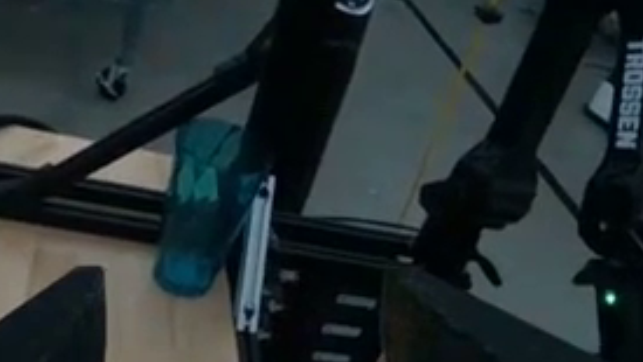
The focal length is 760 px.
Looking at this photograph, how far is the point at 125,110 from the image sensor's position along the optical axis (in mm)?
2781

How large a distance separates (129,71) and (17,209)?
2290mm

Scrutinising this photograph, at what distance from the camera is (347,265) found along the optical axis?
2.824 ft

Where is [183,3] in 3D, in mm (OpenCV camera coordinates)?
(-743, -951, 3977)

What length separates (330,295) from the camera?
34.16 inches

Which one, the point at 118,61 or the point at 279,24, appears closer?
the point at 279,24

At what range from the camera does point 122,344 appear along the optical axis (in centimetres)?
65.8

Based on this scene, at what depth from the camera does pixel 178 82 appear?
3.128 m

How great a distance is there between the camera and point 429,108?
3.857m

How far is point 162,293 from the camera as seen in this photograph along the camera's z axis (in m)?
0.735

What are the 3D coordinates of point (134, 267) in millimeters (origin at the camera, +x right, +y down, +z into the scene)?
(-192, 88, 753)

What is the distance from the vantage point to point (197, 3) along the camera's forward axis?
4045 mm

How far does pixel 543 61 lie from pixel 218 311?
39.7 centimetres

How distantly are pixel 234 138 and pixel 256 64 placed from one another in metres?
0.073

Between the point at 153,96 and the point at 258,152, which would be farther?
the point at 153,96

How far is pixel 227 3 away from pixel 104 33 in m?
1.035

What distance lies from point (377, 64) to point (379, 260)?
11.031 feet

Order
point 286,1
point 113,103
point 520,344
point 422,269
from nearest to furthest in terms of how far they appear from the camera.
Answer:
point 520,344
point 286,1
point 422,269
point 113,103

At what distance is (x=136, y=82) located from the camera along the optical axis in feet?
9.855

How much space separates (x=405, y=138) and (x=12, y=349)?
342.5 centimetres

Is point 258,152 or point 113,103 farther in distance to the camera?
point 113,103

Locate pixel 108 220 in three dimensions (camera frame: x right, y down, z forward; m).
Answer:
(-0.225, 0.042, 0.777)

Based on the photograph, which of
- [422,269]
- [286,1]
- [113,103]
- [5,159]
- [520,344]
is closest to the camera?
[520,344]
